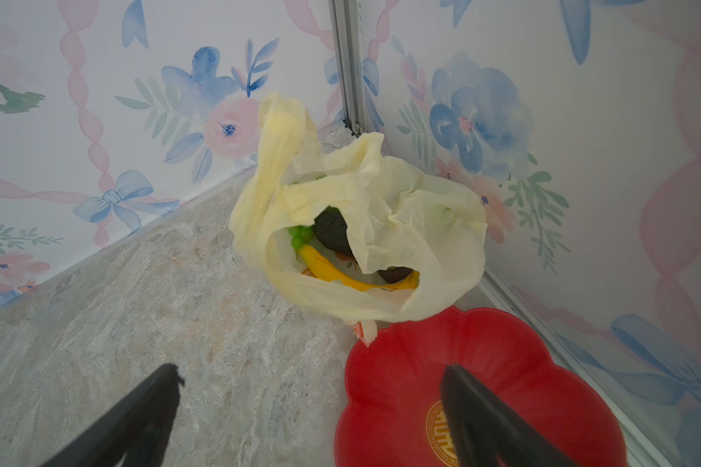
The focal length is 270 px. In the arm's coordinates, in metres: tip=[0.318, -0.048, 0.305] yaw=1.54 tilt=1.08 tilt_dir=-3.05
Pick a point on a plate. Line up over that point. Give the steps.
Plate: at (491, 360)
Where the gripper would land: (369, 413)
Gap right in the image: about 0.145 m
Gap up in the image: about 0.048 m
Image right, in the arm's axes = (cos(yaw), sin(yaw)) = (cos(1.54), sin(1.54)) = (0.031, 1.000)
Image up, in the arm's axes = (-sin(yaw), cos(yaw)) = (-1.000, 0.031)
Move = gap right * image right + gap up * image up = 0.145 * (0.031, 1.000) + 0.048 * (-1.000, 0.031) = (-0.044, 0.146) m
New position = tip + move = (0.318, -0.048) + (-0.044, 0.146) = (0.274, 0.098) m
Distance to move = sqrt((-0.044)^2 + 0.146^2) = 0.152 m
Lined up already (within 0.02 m)? 0.152 >= 0.02, so no
